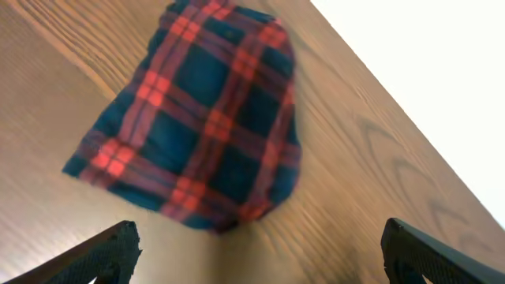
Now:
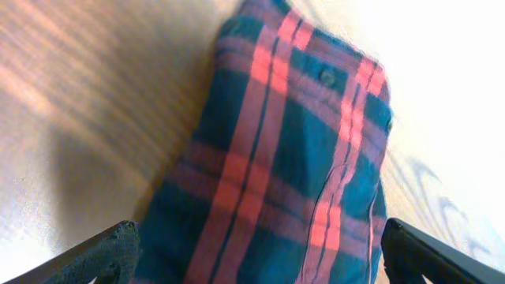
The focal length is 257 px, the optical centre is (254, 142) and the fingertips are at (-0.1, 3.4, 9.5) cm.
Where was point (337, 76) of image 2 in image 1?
[235, 34]
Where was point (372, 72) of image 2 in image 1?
[274, 33]
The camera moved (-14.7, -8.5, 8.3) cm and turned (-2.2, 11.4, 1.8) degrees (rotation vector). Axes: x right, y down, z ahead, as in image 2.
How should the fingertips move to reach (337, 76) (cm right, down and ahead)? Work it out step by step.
Same point in image 1: (235, 34)
Lens distortion: small
Corrected for the turn = (235, 34) rotated by (2.2, -11.4, -1.8) degrees = (177, 19)
Parallax in x = 177 - 337 = -160 px
Pixels from centre = 177 - 254 = -77 px
Depth = (focal length * move right - pixels from centre * move ahead) / parallax = (257 * (-14.7) - (-77) * 8.3) / (-160) = (-3777.9 - (-639.1)) / (-160) = -3138.8 / (-160) = 19.6 cm
Right of the camera = (x - centre x) * depth / focal length = (337 - 254) * 19.6 / 257 = 6.3 cm
Down from the camera = (y - centre y) * depth / focal length = (76 - 142) * 19.6 / 257 = -5.0 cm
From the fingertips = (right, down, depth) - fingertips = (6.3, -5.0, 19.6) - (-0.1, 3.4, 9.5) = (6.4, -8.4, 10.1) cm
Between the fingers? no
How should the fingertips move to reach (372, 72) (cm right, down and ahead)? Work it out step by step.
Same point in image 1: (274, 33)
Lens distortion: small
Corrected for the turn = (274, 33) rotated by (2.2, -11.4, -1.8) degrees = (219, 21)
Parallax in x = 219 - 372 = -153 px
Pixels from centre = 219 - 254 = -35 px
Depth = (focal length * move right - pixels from centre * move ahead) / parallax = (257 * (-14.7) - (-35) * 8.3) / (-153) = (-3777.9 - (-290.5)) / (-153) = -3487.4 / (-153) = 22.8 cm
Right of the camera = (x - centre x) * depth / focal length = (372 - 254) * 22.8 / 257 = 10.5 cm
Down from the camera = (y - centre y) * depth / focal length = (72 - 142) * 22.8 / 257 = -6.2 cm
From the fingertips = (right, down, depth) - fingertips = (10.5, -6.2, 22.8) - (-0.1, 3.4, 9.5) = (10.6, -9.6, 13.3) cm
Between the fingers? no
